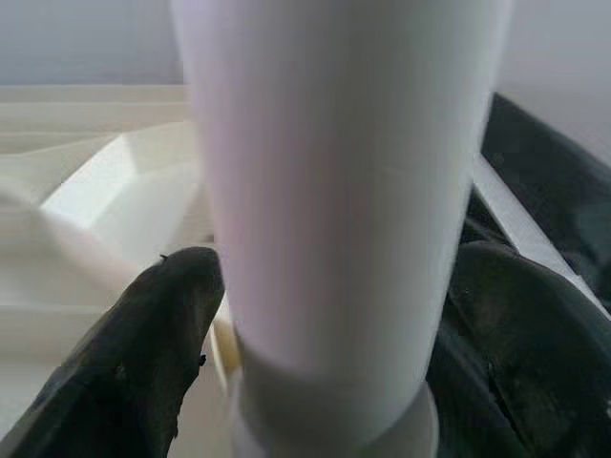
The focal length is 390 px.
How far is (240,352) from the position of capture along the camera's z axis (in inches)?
2.85

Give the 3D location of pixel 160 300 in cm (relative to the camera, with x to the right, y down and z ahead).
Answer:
(-2.6, 1.4, 7.0)

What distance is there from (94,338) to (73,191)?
0.710ft

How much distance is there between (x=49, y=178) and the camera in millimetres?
255

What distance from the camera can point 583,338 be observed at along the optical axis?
62mm

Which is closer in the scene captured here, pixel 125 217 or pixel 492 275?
pixel 492 275

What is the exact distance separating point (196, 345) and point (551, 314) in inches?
2.58

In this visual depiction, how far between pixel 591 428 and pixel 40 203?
0.275 m

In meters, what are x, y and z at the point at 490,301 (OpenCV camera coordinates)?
(0.038, 0.016, 0.080)

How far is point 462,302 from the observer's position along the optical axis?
0.087 metres

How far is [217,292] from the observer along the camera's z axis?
87 mm

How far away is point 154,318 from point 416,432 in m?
0.051

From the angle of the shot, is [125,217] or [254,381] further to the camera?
[125,217]

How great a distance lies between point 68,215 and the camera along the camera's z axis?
0.759 ft

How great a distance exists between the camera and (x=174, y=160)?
30.0 cm

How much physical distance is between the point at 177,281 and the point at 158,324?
0.035 ft

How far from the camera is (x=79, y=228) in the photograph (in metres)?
0.231

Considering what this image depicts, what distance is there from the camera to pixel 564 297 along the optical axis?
6.8 cm

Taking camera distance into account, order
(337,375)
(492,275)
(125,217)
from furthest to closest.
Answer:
1. (125,217)
2. (492,275)
3. (337,375)

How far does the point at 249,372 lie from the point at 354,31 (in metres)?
0.058

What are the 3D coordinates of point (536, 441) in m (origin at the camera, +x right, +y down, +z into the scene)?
(0.039, 0.037, 0.066)

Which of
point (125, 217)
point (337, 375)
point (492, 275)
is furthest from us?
point (125, 217)
